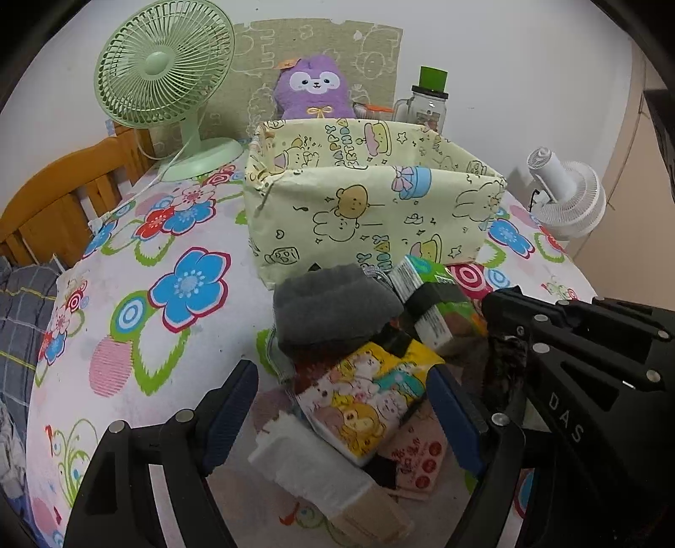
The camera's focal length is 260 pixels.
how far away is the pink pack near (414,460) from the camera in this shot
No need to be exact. Around 5 inches
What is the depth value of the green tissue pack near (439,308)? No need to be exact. Around 6 inches
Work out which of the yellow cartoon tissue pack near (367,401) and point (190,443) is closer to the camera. Point (190,443)
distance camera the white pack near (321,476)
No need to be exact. Around 4 inches
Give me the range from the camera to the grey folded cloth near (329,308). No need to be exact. Around 6 inches
